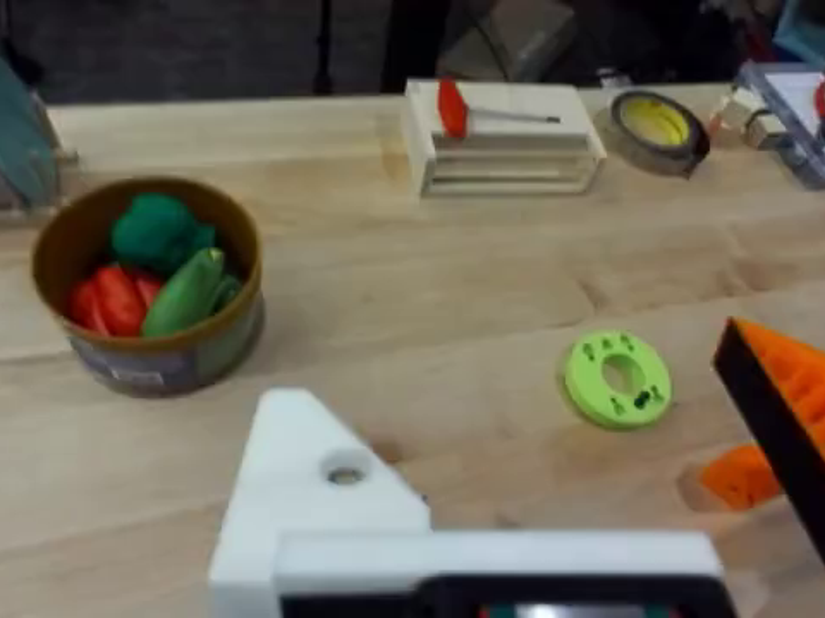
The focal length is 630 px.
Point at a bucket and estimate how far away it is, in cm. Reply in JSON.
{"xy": [150, 366], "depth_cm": 39.9}
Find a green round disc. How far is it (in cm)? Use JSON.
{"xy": [628, 409], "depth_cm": 50.2}
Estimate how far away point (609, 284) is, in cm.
59.5
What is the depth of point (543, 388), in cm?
51.9
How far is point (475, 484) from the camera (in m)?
0.464
